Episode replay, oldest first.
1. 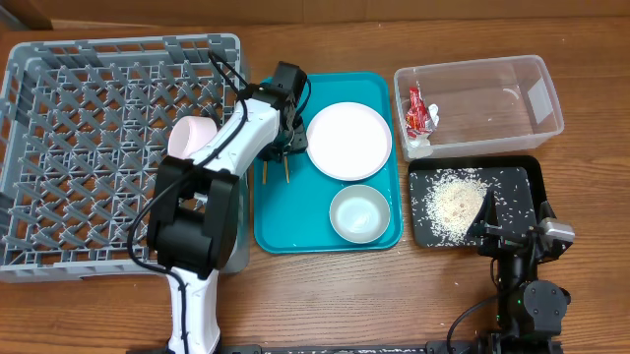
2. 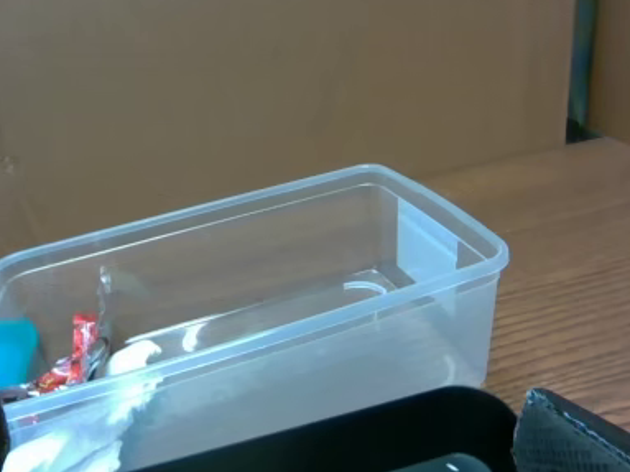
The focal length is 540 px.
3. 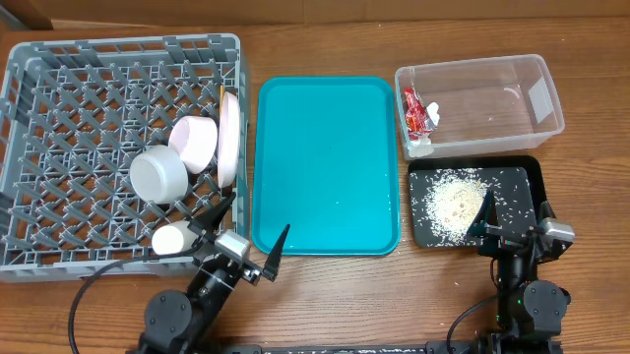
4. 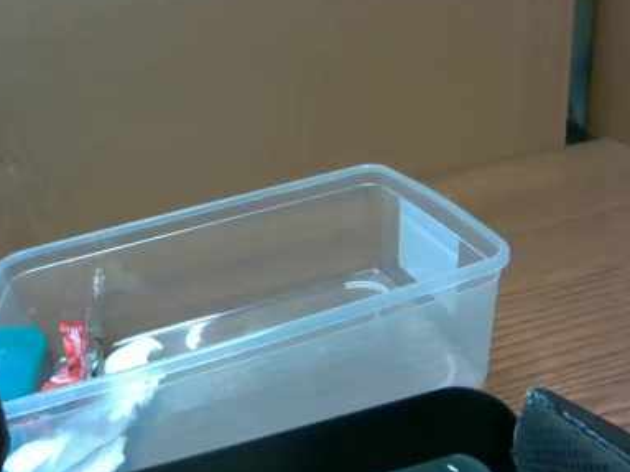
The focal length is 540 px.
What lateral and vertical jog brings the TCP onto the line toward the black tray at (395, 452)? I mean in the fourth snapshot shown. Right by 0.073 meters, down by 0.162 meters
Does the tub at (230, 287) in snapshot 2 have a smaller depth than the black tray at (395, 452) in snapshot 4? No
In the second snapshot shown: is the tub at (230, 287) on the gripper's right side No
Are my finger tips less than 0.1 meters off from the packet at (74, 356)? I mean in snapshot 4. No
